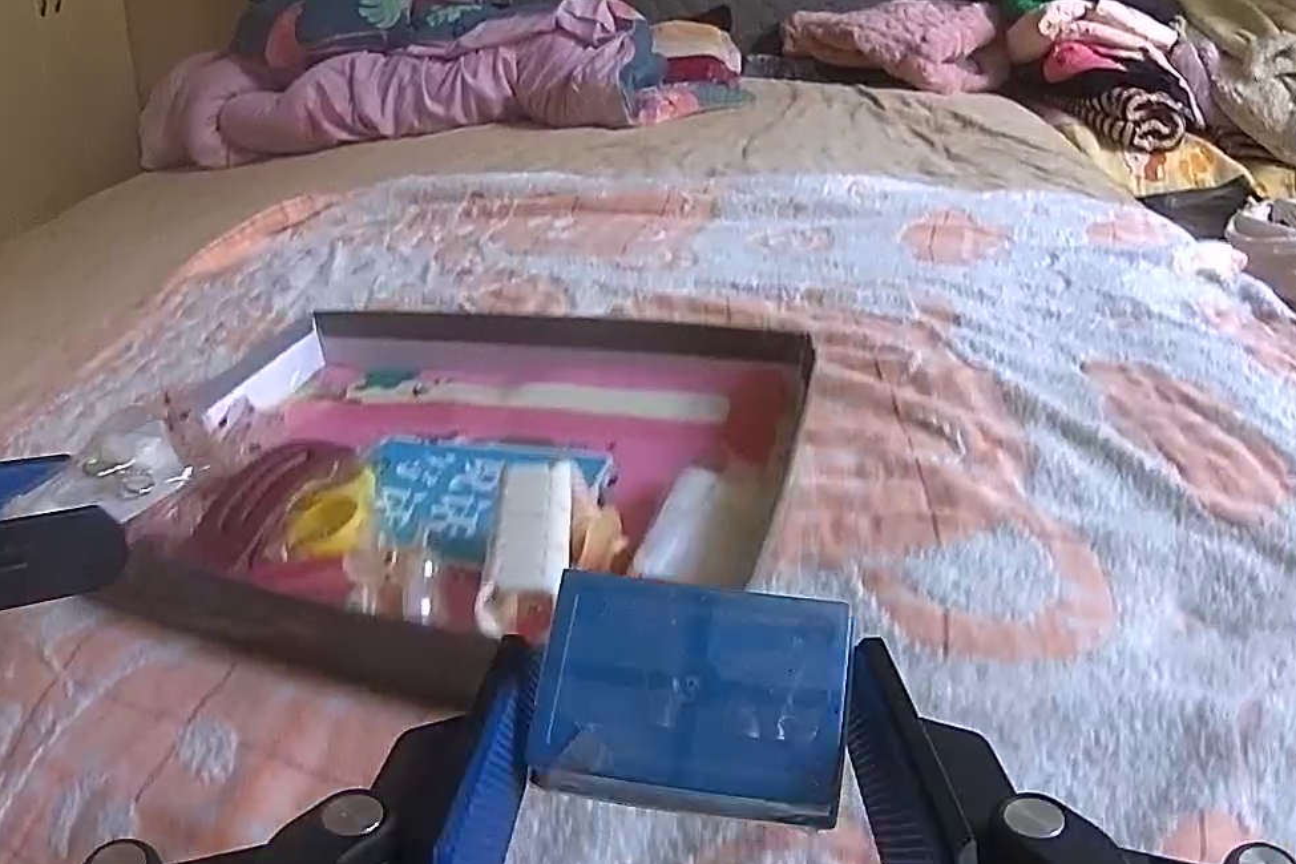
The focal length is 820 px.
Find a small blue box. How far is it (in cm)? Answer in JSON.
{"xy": [673, 697], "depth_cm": 10.2}
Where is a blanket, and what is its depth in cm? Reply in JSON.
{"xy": [1294, 84], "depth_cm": 113.9}
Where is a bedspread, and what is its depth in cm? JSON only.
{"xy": [1138, 535], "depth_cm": 29.9}
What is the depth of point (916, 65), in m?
1.446
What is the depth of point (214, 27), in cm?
214.1
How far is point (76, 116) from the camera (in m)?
2.008
